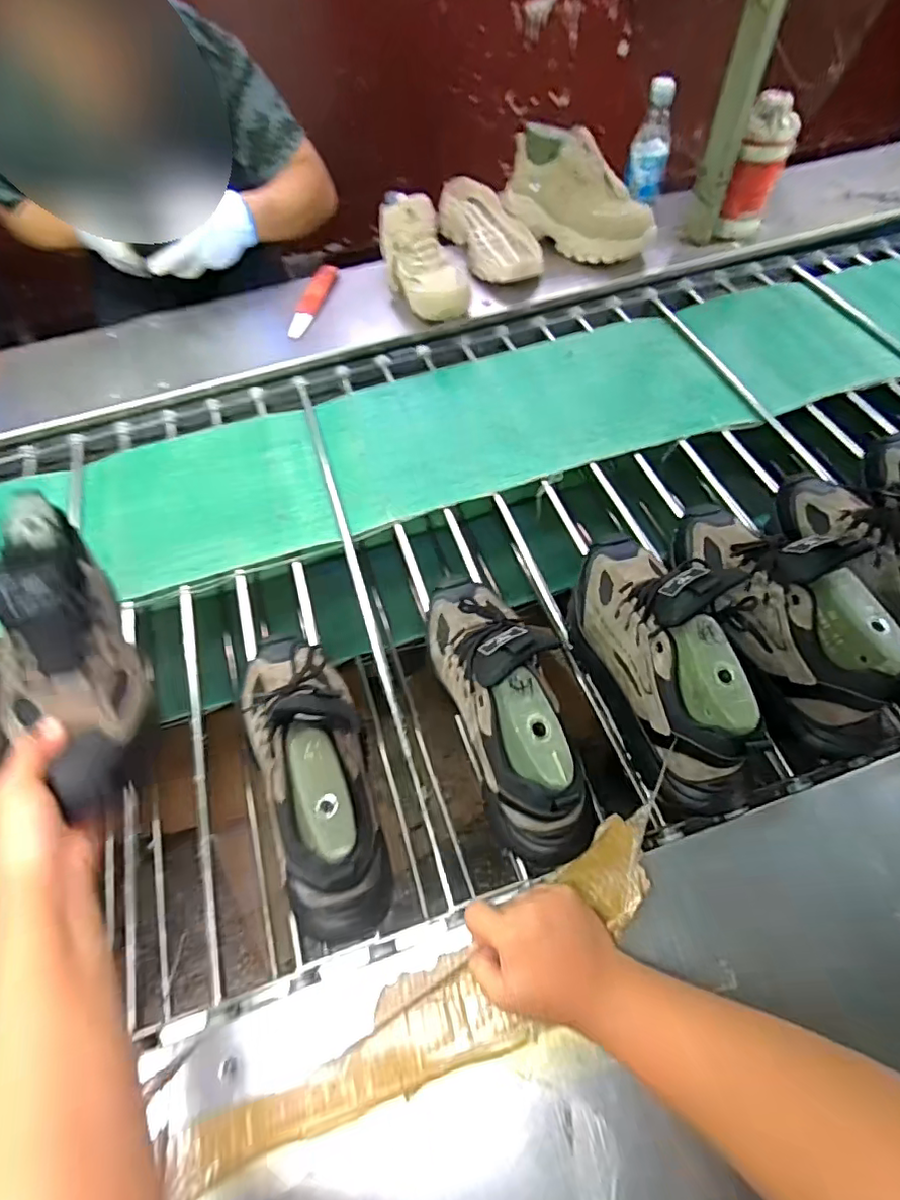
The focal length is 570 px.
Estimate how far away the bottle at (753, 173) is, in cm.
98.1
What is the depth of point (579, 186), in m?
0.974
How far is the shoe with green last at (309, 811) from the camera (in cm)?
49.4
